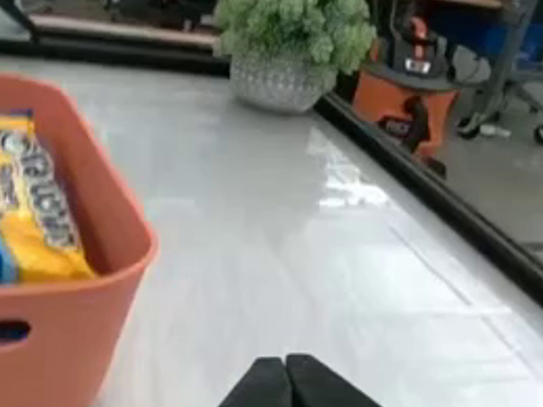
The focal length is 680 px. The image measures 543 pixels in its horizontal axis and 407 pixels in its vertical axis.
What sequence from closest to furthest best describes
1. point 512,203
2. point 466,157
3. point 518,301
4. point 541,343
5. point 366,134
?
1. point 541,343
2. point 518,301
3. point 366,134
4. point 512,203
5. point 466,157

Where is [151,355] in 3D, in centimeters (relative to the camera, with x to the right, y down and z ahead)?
(-5.5, 7.0, 30.1)

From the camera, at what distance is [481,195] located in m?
3.014

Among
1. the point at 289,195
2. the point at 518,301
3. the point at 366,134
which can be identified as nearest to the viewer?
the point at 518,301

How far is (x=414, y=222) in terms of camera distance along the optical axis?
0.510 metres

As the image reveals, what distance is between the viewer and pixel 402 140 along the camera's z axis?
9.139 ft

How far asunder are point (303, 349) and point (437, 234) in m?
0.200

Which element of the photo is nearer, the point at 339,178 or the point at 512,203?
the point at 339,178

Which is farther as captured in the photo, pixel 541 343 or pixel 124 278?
pixel 541 343

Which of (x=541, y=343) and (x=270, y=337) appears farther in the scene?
(x=541, y=343)

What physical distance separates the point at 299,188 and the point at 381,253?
9.3cm

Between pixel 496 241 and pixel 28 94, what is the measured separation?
12.54 inches

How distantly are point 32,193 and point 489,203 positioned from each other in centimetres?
286.4

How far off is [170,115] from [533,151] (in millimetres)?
3534

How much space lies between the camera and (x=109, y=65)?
0.680m

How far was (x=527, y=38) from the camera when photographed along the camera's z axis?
373.6cm

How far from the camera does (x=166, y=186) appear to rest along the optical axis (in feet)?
1.519

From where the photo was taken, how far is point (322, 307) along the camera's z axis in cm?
37.3

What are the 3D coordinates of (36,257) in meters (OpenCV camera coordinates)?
(-0.087, 0.020, 0.241)

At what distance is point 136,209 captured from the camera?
25.5 centimetres

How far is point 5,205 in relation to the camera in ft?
0.870

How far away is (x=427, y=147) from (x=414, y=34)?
1.501 feet

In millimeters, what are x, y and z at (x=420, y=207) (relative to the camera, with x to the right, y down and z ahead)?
(114, 5, 537)
